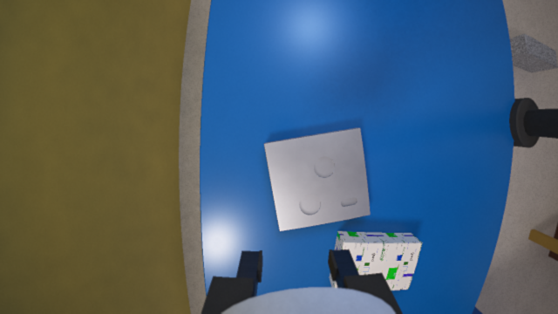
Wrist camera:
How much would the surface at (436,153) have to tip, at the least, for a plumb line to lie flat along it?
90 deg

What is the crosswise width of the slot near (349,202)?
1.0 centimeters

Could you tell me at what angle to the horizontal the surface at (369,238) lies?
90 deg

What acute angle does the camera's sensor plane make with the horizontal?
6 deg

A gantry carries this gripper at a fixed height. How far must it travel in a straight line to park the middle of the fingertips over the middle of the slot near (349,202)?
7.7 centimeters

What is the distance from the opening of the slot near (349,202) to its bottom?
0.4 centimeters

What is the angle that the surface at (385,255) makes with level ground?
0 deg

